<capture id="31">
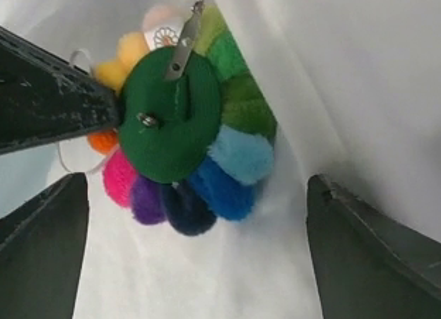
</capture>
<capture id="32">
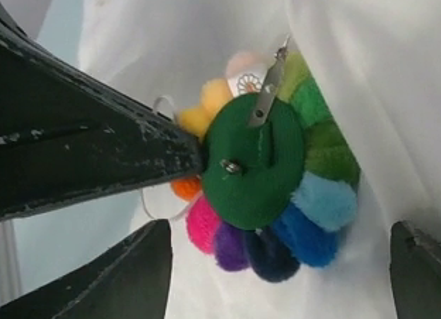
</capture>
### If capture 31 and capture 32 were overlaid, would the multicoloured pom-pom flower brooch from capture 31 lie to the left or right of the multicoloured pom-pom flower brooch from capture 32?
left

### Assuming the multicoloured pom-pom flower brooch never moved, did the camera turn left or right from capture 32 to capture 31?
right

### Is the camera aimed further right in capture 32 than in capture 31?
no

